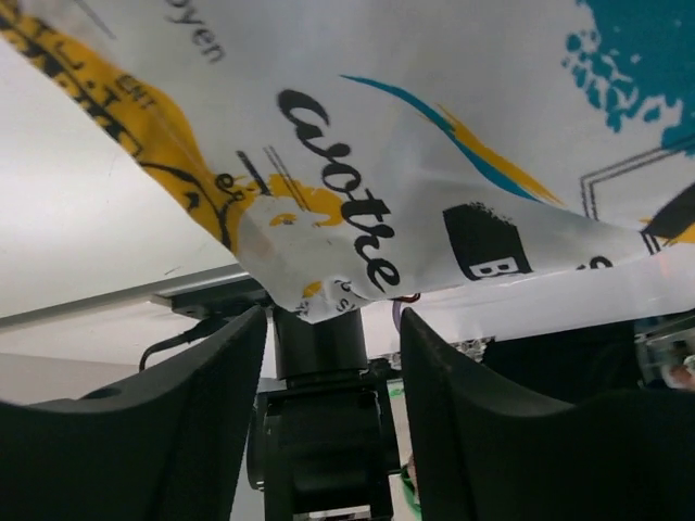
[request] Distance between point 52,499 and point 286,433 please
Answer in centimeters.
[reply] roughly 19.5 centimeters
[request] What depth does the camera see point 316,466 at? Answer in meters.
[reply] roughly 0.224 meters
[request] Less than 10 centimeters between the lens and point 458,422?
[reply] yes
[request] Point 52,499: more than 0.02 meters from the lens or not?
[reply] yes
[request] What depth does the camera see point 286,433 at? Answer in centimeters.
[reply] roughly 23.1 centimeters
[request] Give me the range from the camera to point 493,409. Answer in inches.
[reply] roughly 2.4 inches
